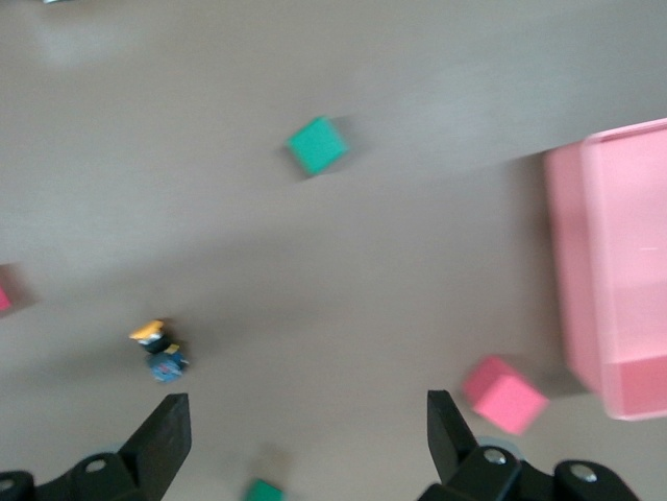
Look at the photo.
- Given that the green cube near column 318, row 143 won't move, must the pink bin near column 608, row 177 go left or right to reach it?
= left
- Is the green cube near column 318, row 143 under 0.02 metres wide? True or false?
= False
